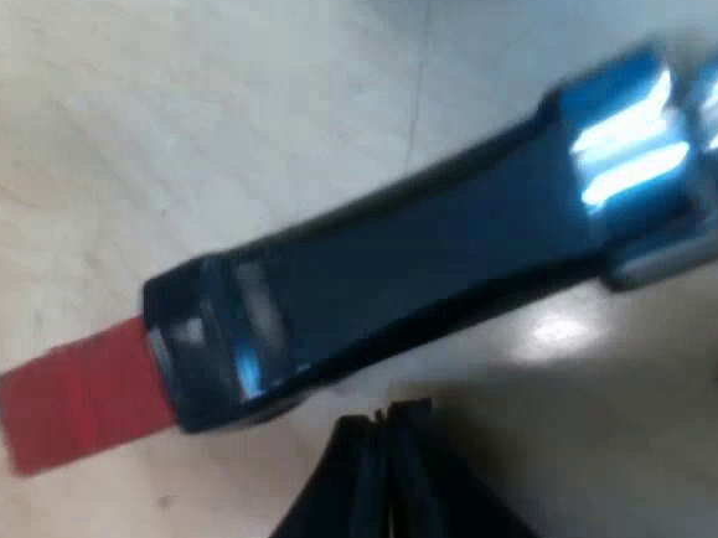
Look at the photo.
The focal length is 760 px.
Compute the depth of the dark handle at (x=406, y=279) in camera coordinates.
about 0.095 m
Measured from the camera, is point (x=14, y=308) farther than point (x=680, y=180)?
yes
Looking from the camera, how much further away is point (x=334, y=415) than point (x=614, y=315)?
about 0.030 m
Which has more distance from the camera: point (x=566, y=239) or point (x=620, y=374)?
point (x=620, y=374)
